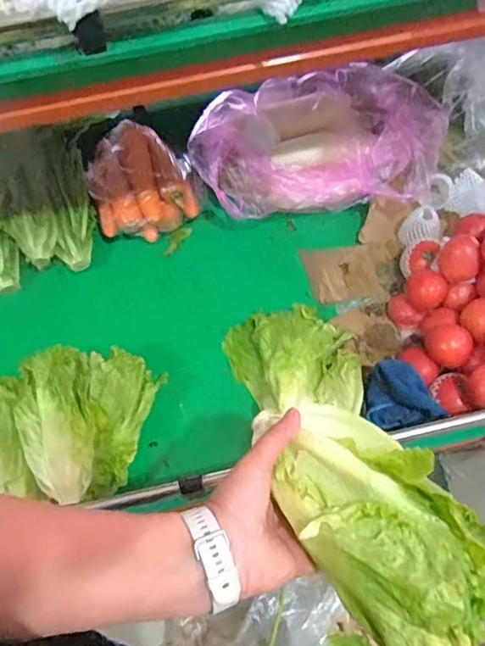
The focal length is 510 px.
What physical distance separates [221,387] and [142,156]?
0.498 metres

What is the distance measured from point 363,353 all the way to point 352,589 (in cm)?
52.1

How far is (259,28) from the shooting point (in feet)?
1.772

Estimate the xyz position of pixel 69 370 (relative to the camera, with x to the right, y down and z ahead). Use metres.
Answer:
(-0.237, 0.065, 0.704)

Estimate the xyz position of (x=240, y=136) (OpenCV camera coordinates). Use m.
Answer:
(-0.004, -0.347, 0.957)

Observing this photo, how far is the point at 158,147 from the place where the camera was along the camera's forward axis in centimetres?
104.1

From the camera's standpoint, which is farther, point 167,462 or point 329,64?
point 329,64

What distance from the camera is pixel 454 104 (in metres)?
0.939

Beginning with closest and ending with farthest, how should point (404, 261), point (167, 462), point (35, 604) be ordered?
point (35, 604) < point (167, 462) < point (404, 261)

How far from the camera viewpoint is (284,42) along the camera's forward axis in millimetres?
576

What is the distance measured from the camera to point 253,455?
1.327 feet

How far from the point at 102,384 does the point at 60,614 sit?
45.2 cm

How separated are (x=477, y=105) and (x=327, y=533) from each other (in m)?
0.869

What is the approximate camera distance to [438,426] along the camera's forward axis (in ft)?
2.248

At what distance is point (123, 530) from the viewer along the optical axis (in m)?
0.345

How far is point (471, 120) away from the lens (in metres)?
0.917

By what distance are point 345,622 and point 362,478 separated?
847 mm

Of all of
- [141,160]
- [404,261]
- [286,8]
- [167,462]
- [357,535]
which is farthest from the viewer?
[141,160]

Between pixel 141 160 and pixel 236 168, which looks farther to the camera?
pixel 141 160

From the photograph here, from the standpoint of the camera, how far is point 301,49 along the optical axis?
1.960 ft

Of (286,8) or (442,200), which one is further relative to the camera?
(442,200)

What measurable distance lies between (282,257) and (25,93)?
0.647 meters

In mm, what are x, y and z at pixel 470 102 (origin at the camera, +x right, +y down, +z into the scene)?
(416, -403, 936)
